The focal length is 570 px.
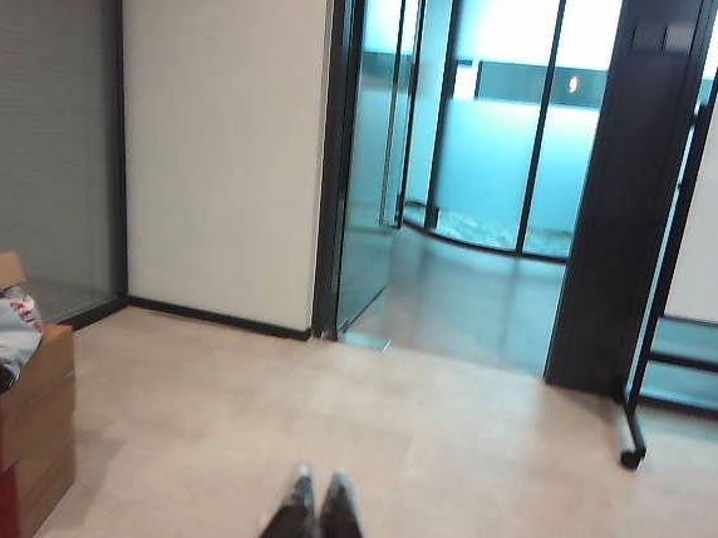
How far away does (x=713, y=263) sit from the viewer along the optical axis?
1.846m

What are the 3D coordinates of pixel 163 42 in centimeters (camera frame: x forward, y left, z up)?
(244.9, 82.5, 96.3)

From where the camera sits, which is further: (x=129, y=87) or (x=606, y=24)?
(x=606, y=24)

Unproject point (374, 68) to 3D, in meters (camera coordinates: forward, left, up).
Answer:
(2.558, -0.071, 0.901)

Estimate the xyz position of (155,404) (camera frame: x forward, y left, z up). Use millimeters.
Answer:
(1999, 704, -469)

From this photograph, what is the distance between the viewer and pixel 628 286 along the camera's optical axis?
7.211 ft

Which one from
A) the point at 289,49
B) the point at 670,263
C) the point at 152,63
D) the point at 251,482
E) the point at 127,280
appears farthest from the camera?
the point at 127,280

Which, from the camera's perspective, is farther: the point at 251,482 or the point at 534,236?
the point at 534,236

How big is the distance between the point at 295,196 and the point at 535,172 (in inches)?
82.31

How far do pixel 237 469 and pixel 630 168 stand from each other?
5.632ft

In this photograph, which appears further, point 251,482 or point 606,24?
point 606,24

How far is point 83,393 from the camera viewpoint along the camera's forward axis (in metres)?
2.037

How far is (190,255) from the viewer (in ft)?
8.812

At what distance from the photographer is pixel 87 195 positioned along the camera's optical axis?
8.156 feet

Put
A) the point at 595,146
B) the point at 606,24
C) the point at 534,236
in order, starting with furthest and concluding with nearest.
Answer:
the point at 534,236, the point at 606,24, the point at 595,146

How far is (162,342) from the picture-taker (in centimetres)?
247.9

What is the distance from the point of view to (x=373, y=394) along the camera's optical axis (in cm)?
219.9

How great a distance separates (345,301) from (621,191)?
4.276 feet

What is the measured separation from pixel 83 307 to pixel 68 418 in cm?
121.7

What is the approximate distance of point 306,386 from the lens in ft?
7.249

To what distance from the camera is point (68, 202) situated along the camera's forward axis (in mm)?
2397

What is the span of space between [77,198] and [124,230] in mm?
349

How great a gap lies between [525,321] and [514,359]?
54.9 cm
